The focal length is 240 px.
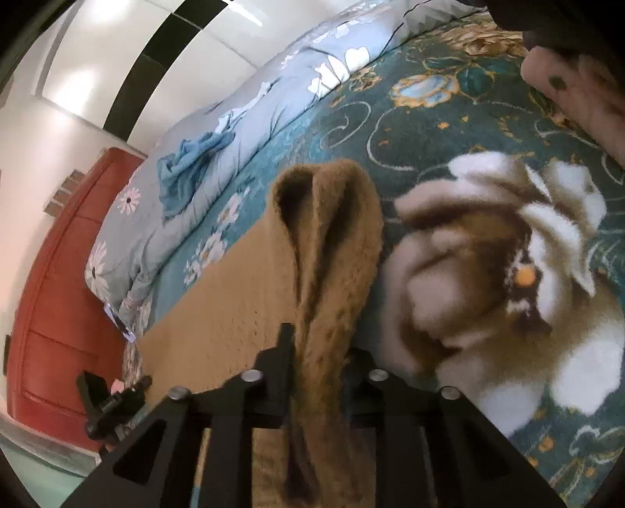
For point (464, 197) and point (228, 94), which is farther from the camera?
point (228, 94)

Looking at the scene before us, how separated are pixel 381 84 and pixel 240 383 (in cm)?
31.7

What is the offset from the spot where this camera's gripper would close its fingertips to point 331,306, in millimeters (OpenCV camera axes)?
(9, -19, -18)

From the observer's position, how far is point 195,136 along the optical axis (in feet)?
3.234

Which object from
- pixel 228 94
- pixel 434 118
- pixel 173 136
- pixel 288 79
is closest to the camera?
pixel 434 118

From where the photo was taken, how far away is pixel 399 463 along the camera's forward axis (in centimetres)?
4.3

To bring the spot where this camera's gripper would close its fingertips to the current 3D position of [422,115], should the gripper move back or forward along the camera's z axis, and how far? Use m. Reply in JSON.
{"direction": "forward", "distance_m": 0.030}

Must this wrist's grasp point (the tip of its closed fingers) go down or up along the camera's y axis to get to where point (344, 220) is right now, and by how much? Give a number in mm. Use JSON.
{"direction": "up", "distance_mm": 63}

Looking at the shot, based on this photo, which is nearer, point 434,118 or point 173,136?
point 434,118

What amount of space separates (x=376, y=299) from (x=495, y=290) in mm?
67

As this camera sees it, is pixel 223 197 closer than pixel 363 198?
No

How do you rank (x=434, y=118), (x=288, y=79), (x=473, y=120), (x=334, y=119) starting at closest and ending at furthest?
(x=473, y=120)
(x=434, y=118)
(x=334, y=119)
(x=288, y=79)

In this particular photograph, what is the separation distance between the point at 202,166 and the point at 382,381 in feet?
1.592

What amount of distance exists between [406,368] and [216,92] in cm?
179.6

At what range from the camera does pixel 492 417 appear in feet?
0.218

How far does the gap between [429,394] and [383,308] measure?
6.4cm

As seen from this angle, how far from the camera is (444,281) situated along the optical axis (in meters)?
0.109

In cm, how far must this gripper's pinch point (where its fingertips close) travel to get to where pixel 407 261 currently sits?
6.7

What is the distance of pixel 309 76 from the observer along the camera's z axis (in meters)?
0.304

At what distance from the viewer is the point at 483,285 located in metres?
0.093

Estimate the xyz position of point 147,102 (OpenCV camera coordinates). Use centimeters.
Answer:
(-117.2, -118.8, 109.9)

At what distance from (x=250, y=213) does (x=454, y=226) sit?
0.254 metres

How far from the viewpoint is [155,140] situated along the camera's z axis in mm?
1355

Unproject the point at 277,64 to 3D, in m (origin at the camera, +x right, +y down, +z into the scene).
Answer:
(-0.135, -0.813, 0.688)

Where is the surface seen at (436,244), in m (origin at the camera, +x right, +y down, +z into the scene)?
(0.069, -0.013, 0.120)

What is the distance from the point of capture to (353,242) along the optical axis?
12.2cm

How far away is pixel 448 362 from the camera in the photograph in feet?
0.305
